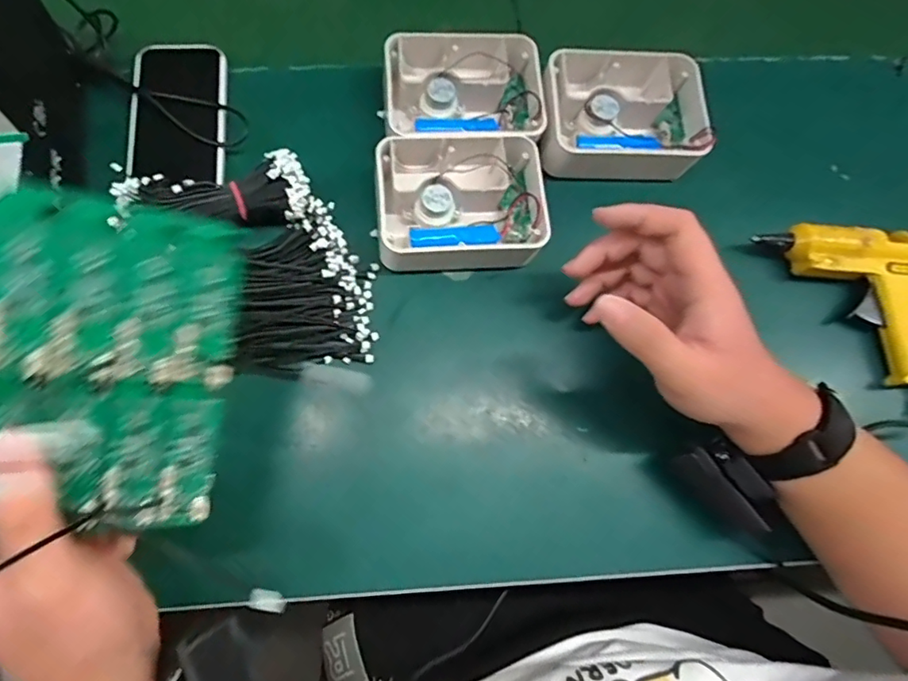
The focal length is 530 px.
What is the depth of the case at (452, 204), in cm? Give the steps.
Opposite edges: (376, 207), (548, 207)
Real size: about 13.6 cm
Size in the image = 548 - 376 = 172 px
Depth = focal length * real size / size in the image = 530 * 13.6 / 172 = 41.9 cm
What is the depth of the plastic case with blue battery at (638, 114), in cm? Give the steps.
Opposite edges: (541, 139), (715, 139)
Real size: about 14.7 cm
Size in the image = 715 - 541 = 174 px
Depth = focal length * real size / size in the image = 530 * 14.7 / 174 = 44.8 cm
